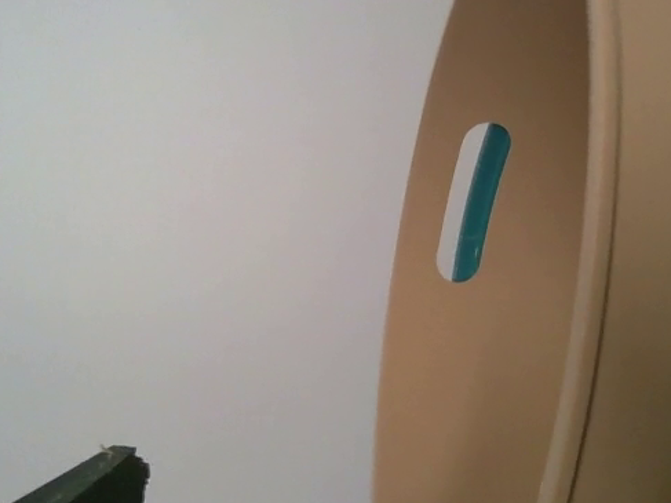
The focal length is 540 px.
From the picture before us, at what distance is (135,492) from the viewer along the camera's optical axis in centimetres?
9.3

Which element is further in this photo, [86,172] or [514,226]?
[86,172]

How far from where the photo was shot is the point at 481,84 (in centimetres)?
20.5

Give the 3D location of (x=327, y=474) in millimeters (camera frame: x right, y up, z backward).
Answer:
(-6, -152, -361)

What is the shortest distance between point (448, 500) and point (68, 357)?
270 mm

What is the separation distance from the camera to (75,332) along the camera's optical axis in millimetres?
361

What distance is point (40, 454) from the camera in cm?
35.6

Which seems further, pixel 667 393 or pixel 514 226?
pixel 514 226

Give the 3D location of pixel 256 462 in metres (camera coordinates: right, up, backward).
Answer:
(-0.053, -0.142, -0.360)

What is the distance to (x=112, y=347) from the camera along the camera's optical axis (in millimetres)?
361

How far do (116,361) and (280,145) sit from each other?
18.0 centimetres

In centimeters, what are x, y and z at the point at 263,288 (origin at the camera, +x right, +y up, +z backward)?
(-4.8, -2.5, -36.8)

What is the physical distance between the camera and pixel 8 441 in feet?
1.166

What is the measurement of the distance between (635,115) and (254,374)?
1.077 ft

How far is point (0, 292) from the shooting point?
36.0 centimetres

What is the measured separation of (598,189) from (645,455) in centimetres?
3.4

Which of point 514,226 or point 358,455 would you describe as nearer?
point 514,226

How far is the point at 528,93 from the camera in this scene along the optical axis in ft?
0.639

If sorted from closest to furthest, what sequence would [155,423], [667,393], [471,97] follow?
[667,393] < [471,97] < [155,423]

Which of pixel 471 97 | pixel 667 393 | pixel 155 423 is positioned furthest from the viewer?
pixel 155 423

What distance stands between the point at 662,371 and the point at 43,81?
1.313 feet

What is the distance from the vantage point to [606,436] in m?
0.062

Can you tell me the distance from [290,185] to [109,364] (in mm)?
168
